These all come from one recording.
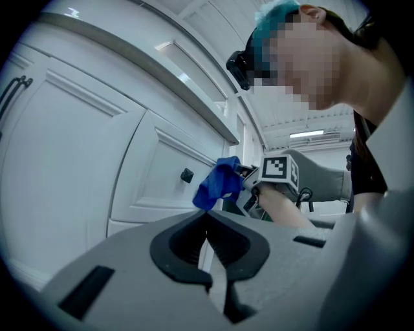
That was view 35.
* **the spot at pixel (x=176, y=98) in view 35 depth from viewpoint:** 9 inches.
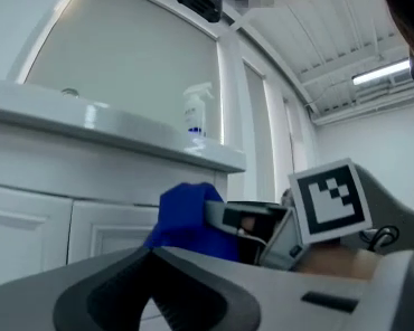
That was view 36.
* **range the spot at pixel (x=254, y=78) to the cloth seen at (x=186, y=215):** 104 inches.
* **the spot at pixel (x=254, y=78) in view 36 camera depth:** 94 inches.
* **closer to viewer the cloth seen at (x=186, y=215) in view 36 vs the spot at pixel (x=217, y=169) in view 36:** The cloth seen at (x=186, y=215) in view 36.
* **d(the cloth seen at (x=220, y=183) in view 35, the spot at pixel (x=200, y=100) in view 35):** 10 inches.
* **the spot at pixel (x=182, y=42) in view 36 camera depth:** 57 inches.
